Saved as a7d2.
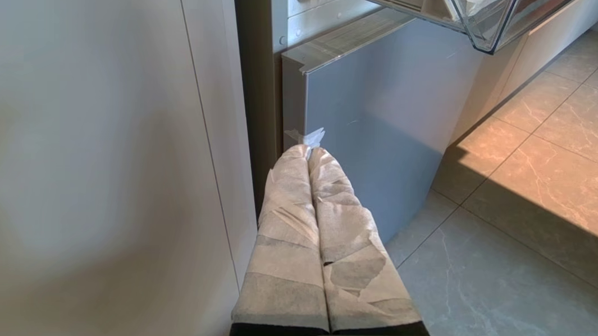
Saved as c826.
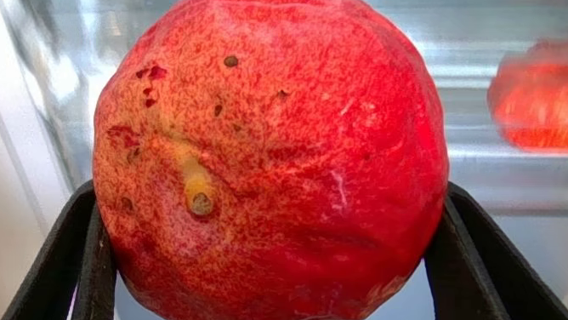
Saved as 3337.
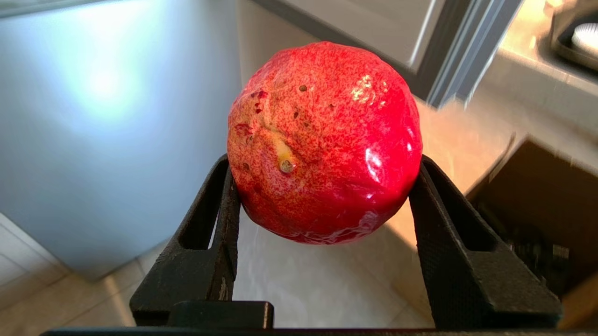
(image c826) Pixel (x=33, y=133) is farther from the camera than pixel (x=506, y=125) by 25 centimetres.
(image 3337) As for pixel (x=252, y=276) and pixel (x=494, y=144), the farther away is pixel (x=494, y=144).
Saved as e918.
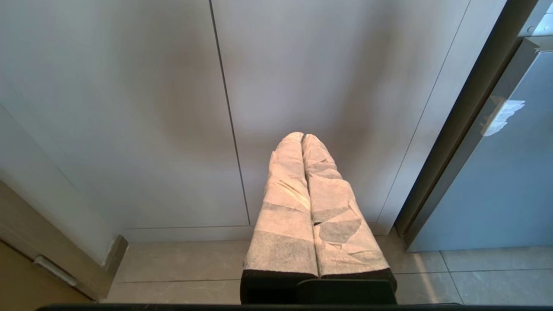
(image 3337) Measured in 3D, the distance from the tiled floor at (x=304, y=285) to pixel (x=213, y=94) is 67 centimetres.
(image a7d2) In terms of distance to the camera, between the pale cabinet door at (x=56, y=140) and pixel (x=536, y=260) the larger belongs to pixel (x=536, y=260).
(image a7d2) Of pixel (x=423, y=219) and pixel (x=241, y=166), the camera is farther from pixel (x=423, y=219).
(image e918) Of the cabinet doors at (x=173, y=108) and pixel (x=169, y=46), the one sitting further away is the cabinet doors at (x=173, y=108).
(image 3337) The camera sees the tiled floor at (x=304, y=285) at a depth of 101 centimetres.
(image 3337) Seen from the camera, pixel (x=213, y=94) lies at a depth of 82 centimetres.
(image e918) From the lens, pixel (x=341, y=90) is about 63 centimetres away.
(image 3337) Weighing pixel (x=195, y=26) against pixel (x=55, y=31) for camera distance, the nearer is pixel (x=55, y=31).
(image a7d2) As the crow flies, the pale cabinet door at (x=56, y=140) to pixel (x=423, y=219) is 118 centimetres.
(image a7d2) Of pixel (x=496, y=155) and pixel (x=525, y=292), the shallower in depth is pixel (x=525, y=292).
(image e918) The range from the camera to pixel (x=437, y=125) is 71 centimetres.
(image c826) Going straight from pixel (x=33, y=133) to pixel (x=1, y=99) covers 5 centimetres.
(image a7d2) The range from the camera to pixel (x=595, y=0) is 199 centimetres.
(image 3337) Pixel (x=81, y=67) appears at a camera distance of 59 centimetres.
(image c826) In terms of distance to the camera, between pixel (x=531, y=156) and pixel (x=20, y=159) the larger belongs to pixel (x=20, y=159).
